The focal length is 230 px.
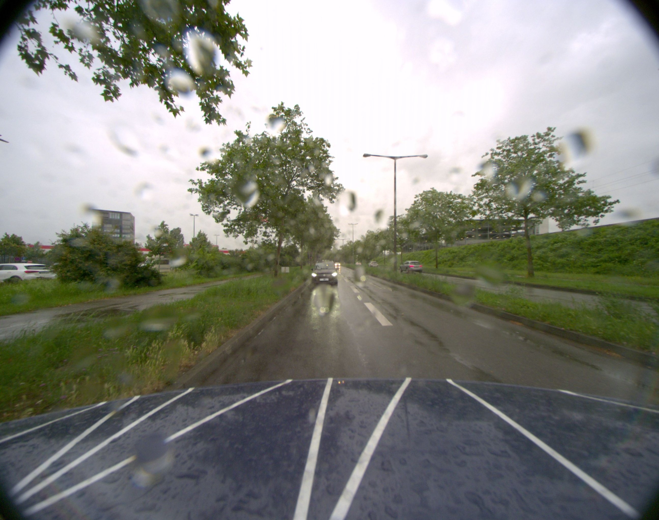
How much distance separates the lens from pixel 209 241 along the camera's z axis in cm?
3441

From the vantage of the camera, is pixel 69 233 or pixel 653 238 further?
pixel 653 238

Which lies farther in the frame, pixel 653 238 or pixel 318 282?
pixel 653 238

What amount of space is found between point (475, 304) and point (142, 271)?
16.7 meters

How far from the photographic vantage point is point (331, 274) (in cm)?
1572

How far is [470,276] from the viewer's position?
68.7 ft

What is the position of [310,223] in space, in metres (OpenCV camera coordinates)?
(-2.90, -5.50, 32.16)

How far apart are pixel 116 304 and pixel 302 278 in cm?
957

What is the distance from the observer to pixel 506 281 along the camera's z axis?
16503 mm

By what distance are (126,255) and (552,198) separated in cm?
2691

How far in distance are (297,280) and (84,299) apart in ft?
31.7

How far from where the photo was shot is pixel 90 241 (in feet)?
38.4

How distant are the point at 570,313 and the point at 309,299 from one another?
8304mm

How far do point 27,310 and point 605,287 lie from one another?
2454cm

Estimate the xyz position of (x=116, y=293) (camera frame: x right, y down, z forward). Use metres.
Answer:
(-10.78, 1.54, 11.63)

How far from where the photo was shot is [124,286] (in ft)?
40.8

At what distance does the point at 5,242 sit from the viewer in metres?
31.1

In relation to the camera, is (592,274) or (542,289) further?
(592,274)

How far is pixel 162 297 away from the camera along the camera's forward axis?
11.1 meters

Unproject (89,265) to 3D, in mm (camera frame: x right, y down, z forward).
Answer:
(-11670, 121, 11204)

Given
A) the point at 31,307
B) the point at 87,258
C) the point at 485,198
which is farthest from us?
the point at 485,198

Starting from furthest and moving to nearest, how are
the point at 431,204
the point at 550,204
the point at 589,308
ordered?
1. the point at 431,204
2. the point at 550,204
3. the point at 589,308

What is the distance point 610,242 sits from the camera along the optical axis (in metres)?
24.3
